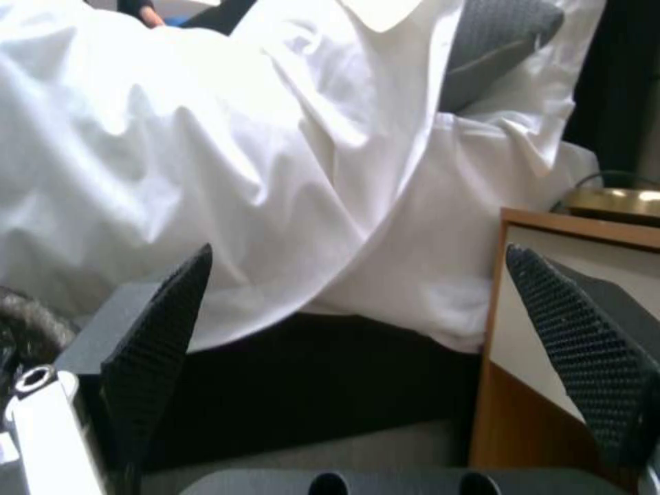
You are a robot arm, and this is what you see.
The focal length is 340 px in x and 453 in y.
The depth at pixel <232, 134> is 307mm.
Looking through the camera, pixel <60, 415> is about 63mm away.
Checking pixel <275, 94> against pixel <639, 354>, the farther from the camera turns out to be pixel <275, 94>.
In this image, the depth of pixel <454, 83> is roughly 503mm.
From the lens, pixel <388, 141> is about 324mm away.
